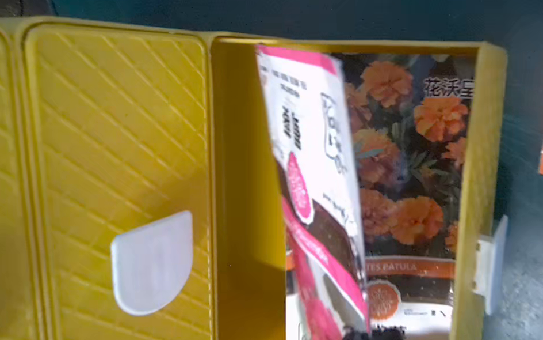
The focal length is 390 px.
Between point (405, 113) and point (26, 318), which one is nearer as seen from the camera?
point (26, 318)

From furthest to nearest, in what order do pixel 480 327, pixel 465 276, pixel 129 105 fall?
pixel 480 327, pixel 129 105, pixel 465 276

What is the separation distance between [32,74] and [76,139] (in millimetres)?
24

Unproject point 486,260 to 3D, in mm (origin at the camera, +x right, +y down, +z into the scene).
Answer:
(95, 37, 158)

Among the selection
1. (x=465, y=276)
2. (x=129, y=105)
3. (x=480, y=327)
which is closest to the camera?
(x=465, y=276)

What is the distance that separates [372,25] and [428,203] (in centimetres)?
10.0

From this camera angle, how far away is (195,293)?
211 millimetres

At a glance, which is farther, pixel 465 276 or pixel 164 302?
pixel 164 302

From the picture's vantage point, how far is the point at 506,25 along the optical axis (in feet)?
0.544

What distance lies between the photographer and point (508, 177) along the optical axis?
7.02 inches

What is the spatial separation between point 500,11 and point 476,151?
0.262 feet

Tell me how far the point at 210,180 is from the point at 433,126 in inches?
4.63

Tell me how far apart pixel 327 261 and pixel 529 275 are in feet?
0.434

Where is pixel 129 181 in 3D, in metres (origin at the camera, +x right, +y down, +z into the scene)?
(-0.055, 0.004, 0.174)

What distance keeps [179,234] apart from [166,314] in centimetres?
3.9

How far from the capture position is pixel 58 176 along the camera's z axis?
0.506 feet

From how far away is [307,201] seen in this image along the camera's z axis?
122 millimetres

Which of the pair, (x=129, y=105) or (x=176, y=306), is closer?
(x=129, y=105)

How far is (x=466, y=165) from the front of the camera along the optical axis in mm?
130

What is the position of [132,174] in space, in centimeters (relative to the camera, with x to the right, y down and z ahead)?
(-5.4, 0.1, 17.4)

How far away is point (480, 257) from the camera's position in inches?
6.26

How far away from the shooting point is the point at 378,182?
21.5 centimetres

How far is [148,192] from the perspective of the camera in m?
0.181
